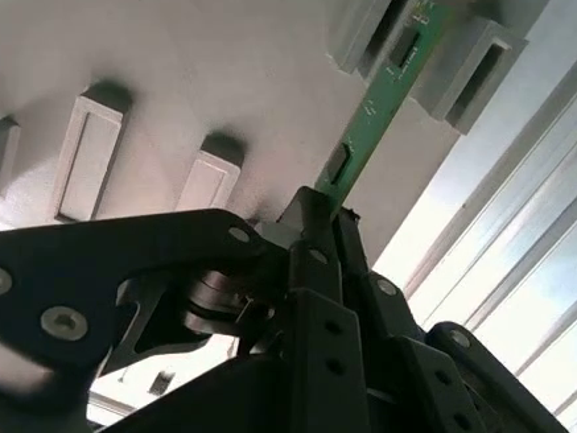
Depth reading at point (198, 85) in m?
0.199
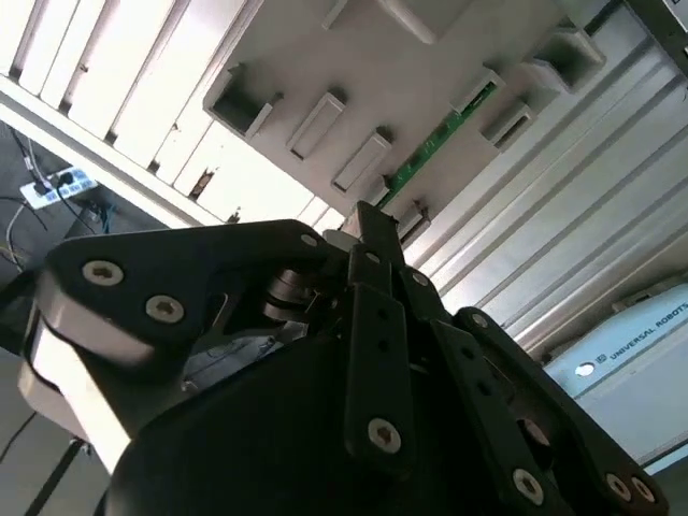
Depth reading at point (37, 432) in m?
1.236
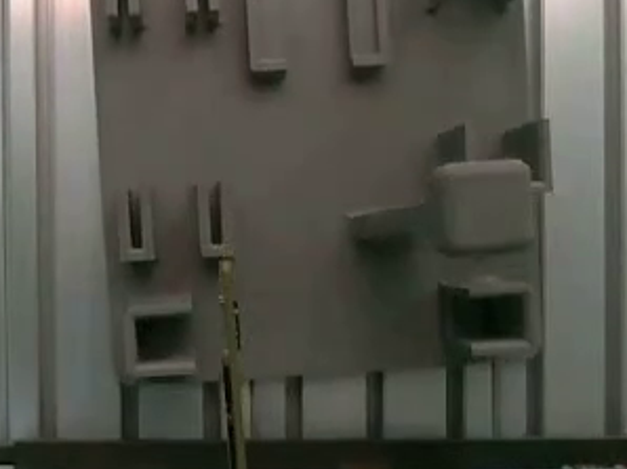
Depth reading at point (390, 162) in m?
0.409
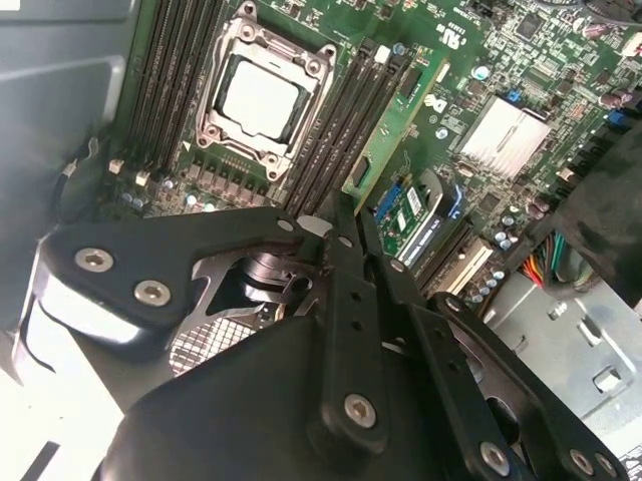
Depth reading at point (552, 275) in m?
0.268
